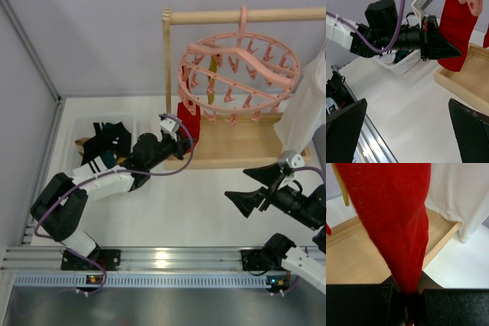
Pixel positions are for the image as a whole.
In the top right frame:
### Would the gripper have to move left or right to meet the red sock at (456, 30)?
Right

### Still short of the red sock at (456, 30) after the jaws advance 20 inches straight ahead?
Nope

